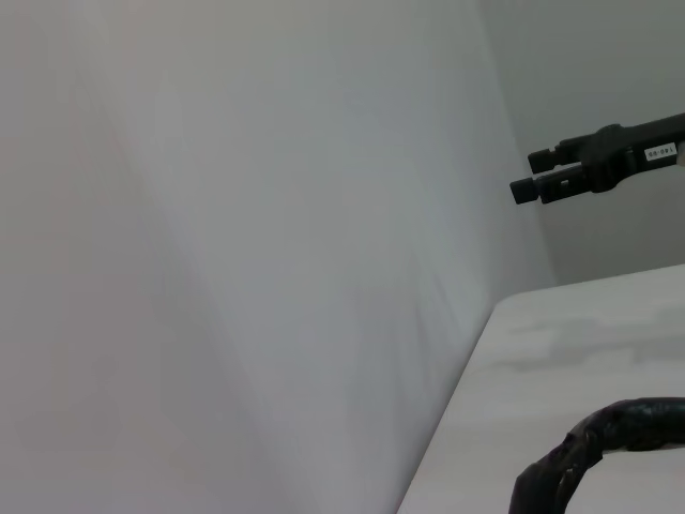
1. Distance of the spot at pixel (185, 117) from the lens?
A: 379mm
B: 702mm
A
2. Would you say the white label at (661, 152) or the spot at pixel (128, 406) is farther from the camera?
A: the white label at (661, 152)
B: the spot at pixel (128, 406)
A
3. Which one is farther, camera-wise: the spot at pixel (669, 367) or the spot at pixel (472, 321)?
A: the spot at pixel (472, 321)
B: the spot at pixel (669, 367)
A
